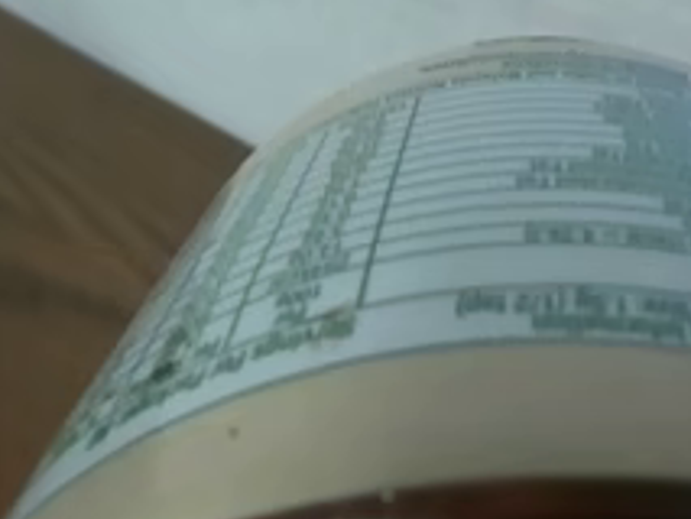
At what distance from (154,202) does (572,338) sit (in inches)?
11.57

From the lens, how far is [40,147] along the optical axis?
0.36 meters

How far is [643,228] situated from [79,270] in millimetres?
273

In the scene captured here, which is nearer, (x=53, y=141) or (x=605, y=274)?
(x=605, y=274)

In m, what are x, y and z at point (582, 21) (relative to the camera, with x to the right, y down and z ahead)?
(0.052, -0.053, 0.226)

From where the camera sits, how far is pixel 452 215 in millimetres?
64

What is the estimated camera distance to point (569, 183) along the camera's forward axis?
66 mm

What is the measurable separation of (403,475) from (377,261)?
0.02 m

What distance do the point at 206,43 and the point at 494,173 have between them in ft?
0.96

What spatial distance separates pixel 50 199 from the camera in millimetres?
344

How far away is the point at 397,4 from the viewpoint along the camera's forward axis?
0.27m

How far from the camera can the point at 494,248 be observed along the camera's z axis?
60 mm

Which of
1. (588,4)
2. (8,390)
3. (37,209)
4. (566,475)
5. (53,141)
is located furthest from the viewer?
(53,141)

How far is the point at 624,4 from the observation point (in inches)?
8.49

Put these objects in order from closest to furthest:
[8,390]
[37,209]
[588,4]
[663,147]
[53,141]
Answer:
[663,147] → [588,4] → [8,390] → [37,209] → [53,141]

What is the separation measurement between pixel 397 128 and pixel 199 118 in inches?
11.77

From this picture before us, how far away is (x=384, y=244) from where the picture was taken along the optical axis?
0.06 m

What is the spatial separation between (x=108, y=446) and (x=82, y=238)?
10.76 inches

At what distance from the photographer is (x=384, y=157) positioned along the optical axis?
0.07m

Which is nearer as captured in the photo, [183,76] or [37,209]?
[37,209]

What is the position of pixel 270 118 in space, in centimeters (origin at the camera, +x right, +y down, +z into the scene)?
(-2.2, -4.5, 34.0)

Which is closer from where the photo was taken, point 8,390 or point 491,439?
point 491,439

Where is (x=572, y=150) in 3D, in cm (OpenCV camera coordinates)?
(1.5, -0.7, 7.0)
